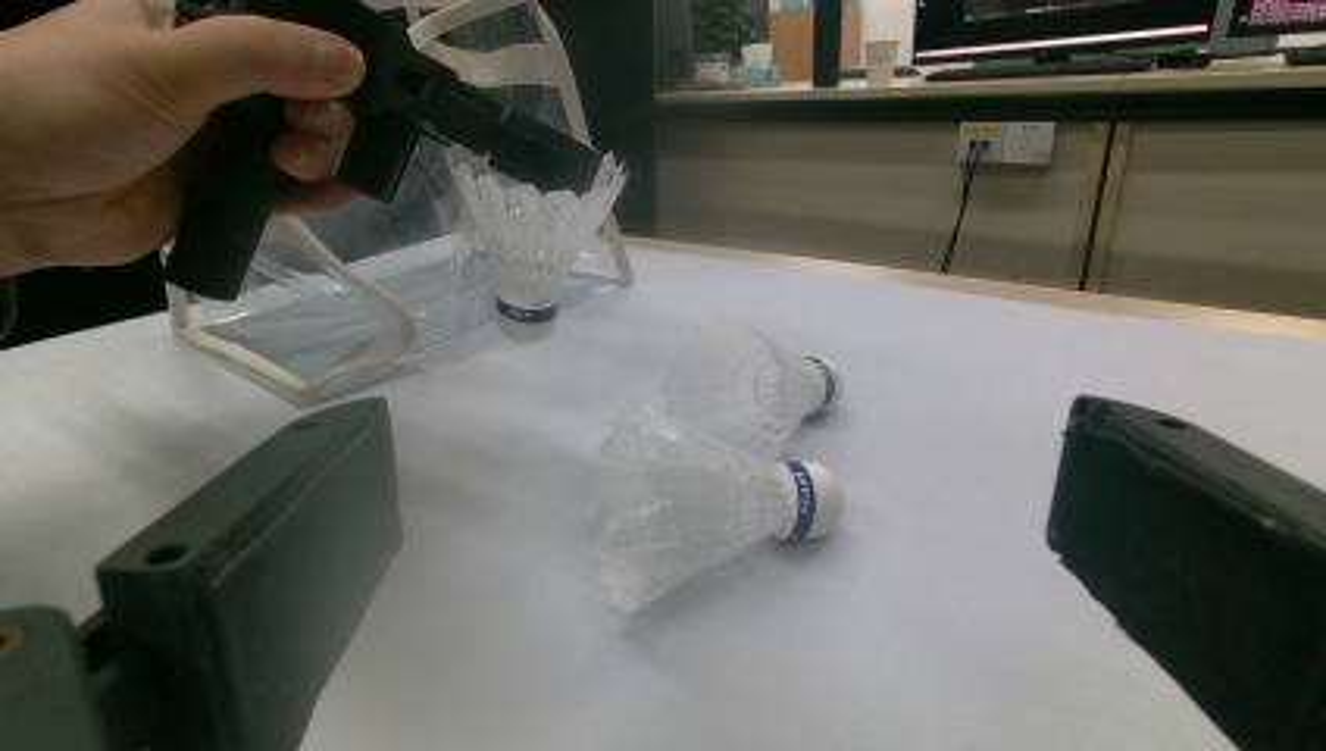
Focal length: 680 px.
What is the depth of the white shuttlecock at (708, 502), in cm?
19.9
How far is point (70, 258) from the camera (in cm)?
21.5
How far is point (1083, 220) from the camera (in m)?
1.317
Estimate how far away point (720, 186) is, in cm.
177.3
